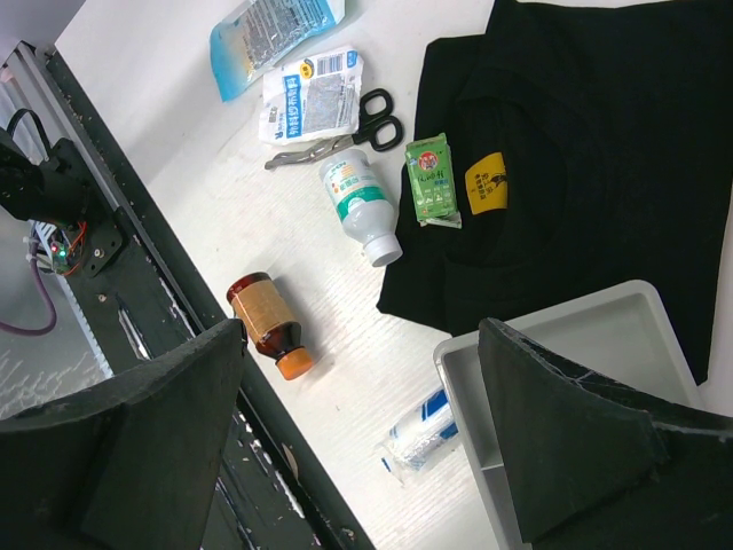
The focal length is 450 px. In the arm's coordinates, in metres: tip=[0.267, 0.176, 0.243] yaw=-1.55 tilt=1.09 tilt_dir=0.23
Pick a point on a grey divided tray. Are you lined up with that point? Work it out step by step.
Grey divided tray: pixel (614, 331)
Spot straight below the gripper: (452, 337)
Gap right in the image ≈ 0.104 m
Gap up in the image ≈ 0.003 m
Image right, in the arm's axes = (cos(yaw), sin(yaw)) = (cos(-1.55), sin(-1.55)) = (0.021, -1.000)
Image up, in the arm's axes = (-sin(yaw), cos(yaw)) = (1.000, 0.021)
Move = gap right × image right + gap up × image up = 0.104 × (0.021, -1.000) + 0.003 × (1.000, 0.021) = (0.005, -0.104) m
Target = tip + move = (0.267, 0.176) + (0.005, -0.104) = (0.272, 0.072) m
Length of the move = √(0.005² + (-0.104)²) = 0.104 m
Lined up (within 0.02 m)? 0.104 ≥ 0.02, so no
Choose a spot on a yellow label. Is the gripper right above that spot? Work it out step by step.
Yellow label: pixel (487, 174)
Spot straight below the gripper: (452, 337)
Gap right in the image ≈ 0.026 m
Gap up in the image ≈ 0.120 m
Image right, in the arm's axes = (cos(yaw), sin(yaw)) = (cos(-1.55), sin(-1.55)) = (0.021, -1.000)
Image up, in the arm's axes = (-sin(yaw), cos(yaw)) = (1.000, 0.021)
Move = gap right × image right + gap up × image up = 0.026 × (0.021, -1.000) + 0.120 × (1.000, 0.021) = (0.121, -0.023) m
Target = tip + move = (0.267, 0.176) + (0.121, -0.023) = (0.388, 0.153) m
Length of the move = √(0.121² + (-0.023)²) = 0.123 m
Lined up (within 0.02 m)? 0.123 ≥ 0.02, so no
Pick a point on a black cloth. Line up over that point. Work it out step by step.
Black cloth: pixel (604, 105)
Spot straight below the gripper: (452, 337)
Gap right in the image ≈ 0.109 m
Gap up in the image ≈ 0.165 m
Image right, in the arm's axes = (cos(yaw), sin(yaw)) = (cos(-1.55), sin(-1.55)) = (0.021, -1.000)
Image up, in the arm's axes = (-sin(yaw), cos(yaw)) = (1.000, 0.021)
Move = gap right × image right + gap up × image up = 0.109 × (0.021, -1.000) + 0.165 × (1.000, 0.021) = (0.167, -0.106) m
Target = tip + move = (0.267, 0.176) + (0.167, -0.106) = (0.434, 0.070) m
Length of the move = √(0.167² + (-0.106)²) = 0.198 m
Lined up before moving (within 0.02 m)? 0.198 ≥ 0.02, so no
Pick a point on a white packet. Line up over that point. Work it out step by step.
White packet: pixel (309, 94)
Spot straight below the gripper: (452, 337)
Gap right in the image ≈ -0.139 m
Gap up in the image ≈ 0.234 m
Image right, in the arm's axes = (cos(yaw), sin(yaw)) = (cos(-1.55), sin(-1.55)) = (0.021, -1.000)
Image up, in the arm's axes = (-sin(yaw), cos(yaw)) = (1.000, 0.021)
Move = gap right × image right + gap up × image up = -0.139 × (0.021, -1.000) + 0.234 × (1.000, 0.021) = (0.231, 0.144) m
Target = tip + move = (0.267, 0.176) + (0.231, 0.144) = (0.498, 0.320) m
Length of the move = √(0.231² + 0.144²) = 0.272 m
Lined up before moving (within 0.02 m)? 0.272 ≥ 0.02, so no
